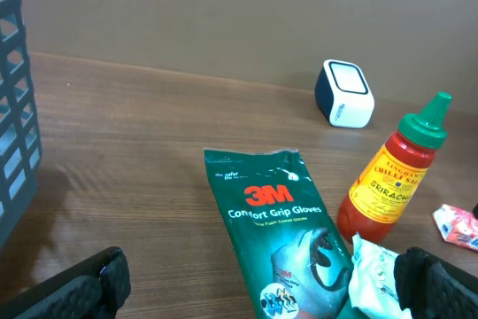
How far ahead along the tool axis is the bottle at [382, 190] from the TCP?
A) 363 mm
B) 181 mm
B
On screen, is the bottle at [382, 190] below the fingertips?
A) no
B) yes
A
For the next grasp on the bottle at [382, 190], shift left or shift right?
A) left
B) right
B
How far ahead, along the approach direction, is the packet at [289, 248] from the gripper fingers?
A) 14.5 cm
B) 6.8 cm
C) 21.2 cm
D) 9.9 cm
A
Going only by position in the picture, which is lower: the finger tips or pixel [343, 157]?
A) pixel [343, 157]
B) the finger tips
B
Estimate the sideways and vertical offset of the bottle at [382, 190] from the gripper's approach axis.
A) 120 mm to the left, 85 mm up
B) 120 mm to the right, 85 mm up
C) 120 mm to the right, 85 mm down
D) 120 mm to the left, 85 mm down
C
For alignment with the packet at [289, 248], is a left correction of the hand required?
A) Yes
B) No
B
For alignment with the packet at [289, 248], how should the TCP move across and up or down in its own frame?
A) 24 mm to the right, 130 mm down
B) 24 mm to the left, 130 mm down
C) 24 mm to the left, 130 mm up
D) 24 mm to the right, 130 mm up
A
